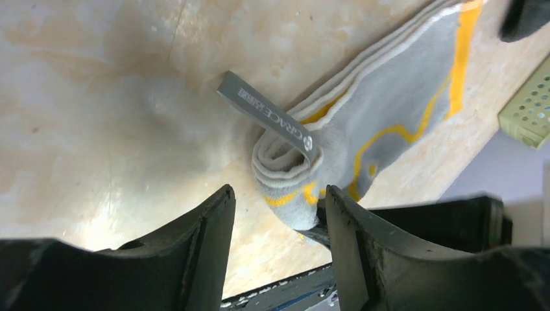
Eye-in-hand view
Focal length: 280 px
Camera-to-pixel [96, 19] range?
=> about 8.8 cm
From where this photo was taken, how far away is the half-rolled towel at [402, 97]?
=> about 21.7 cm
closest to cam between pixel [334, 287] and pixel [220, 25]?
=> pixel [220, 25]
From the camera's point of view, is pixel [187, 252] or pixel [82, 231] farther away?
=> pixel [82, 231]
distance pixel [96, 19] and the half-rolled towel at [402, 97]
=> about 20.0 cm
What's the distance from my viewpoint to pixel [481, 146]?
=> about 63.9 cm
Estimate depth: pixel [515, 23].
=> about 27.4 cm
